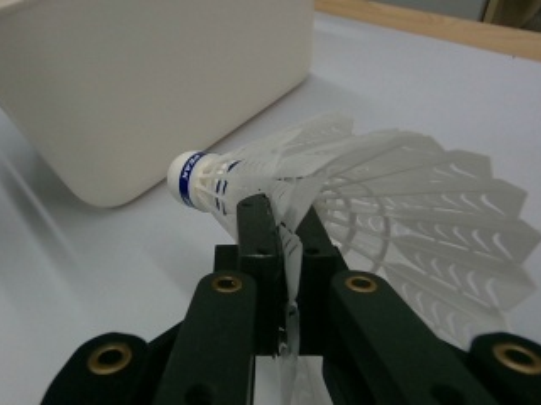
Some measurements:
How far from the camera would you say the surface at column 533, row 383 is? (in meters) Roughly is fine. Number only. 0.05
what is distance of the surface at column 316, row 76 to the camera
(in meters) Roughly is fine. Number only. 0.35
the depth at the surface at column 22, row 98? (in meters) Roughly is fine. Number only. 0.18
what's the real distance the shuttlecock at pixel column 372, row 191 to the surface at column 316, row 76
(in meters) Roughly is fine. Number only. 0.25
